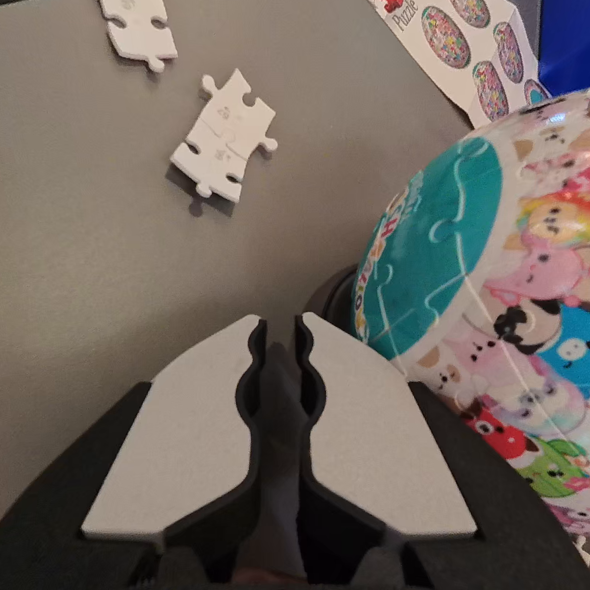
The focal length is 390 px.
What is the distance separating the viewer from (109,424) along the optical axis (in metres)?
0.078

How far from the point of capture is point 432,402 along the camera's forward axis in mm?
87

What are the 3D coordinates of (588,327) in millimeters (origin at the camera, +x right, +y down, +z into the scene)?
(59, 7, 80)

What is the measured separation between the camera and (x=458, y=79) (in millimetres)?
287

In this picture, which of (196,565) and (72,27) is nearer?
(196,565)

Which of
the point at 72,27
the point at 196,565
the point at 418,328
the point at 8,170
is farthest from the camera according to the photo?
the point at 72,27

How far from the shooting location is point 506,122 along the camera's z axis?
0.375ft

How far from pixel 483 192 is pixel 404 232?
0.073 feet

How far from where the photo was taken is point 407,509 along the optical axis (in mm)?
62

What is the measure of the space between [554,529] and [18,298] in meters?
0.141

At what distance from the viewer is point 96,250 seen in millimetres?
130

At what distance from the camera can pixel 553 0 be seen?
0.391 m

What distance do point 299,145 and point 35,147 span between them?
0.108 m

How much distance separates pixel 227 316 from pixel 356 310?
0.165 feet

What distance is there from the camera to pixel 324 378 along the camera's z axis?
0.094 metres

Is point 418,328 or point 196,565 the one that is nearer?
point 196,565

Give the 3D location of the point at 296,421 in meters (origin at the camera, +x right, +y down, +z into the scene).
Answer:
(0.000, 0.052, 0.150)

